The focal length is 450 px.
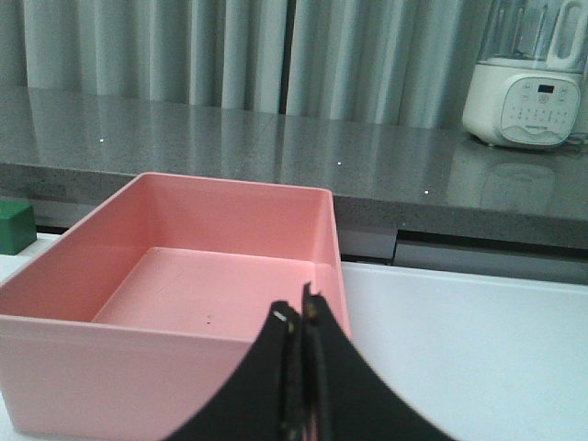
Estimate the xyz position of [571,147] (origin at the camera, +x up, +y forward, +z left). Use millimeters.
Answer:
(143, 1043, -639)

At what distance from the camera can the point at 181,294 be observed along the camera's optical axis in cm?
49.6

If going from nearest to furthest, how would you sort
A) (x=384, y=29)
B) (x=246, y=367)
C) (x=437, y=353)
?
(x=246, y=367) < (x=437, y=353) < (x=384, y=29)

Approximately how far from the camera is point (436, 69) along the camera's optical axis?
113.5cm

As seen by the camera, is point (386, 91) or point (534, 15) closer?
point (534, 15)

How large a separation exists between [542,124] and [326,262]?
2.277ft

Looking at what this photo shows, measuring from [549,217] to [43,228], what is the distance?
665 millimetres

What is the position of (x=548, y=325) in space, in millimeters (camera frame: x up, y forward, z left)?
(-130, 513, -289)

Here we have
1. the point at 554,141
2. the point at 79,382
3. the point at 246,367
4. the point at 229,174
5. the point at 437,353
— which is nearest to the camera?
the point at 246,367

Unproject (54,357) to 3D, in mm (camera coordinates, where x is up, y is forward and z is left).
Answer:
(-94, 289, 150)

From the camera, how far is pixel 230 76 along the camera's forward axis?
115.2 cm

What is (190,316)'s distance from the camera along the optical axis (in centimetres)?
46.0

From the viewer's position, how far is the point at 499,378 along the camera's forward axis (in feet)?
1.380

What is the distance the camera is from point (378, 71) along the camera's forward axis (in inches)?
44.94

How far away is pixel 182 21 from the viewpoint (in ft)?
3.737

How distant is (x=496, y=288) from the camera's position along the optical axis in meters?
0.584

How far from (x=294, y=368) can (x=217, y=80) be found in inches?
46.19

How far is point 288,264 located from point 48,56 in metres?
0.956

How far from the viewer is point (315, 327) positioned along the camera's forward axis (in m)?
0.098

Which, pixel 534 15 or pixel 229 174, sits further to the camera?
pixel 534 15

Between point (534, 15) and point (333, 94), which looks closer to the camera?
point (534, 15)

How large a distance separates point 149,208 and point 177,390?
0.316 meters

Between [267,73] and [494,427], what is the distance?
0.960m
